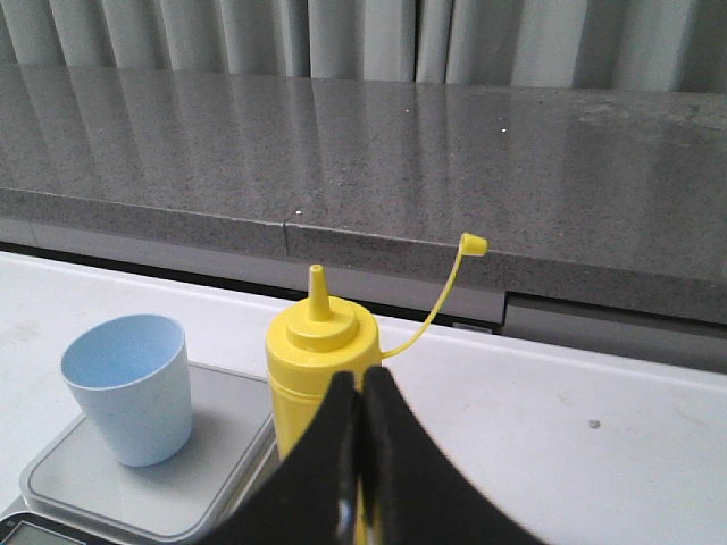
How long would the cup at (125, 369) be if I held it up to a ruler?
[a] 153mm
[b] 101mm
b

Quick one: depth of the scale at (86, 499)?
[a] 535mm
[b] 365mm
b

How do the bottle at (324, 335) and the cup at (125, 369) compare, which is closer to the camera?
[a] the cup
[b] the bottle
b

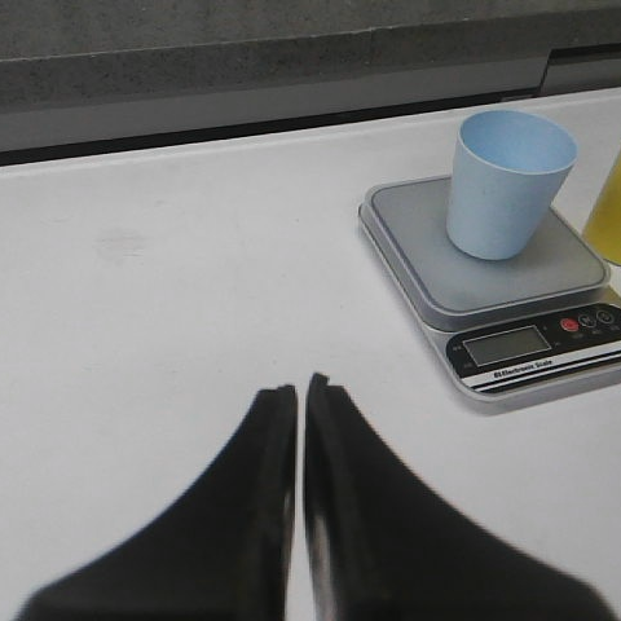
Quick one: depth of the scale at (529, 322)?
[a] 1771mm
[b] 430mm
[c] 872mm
b

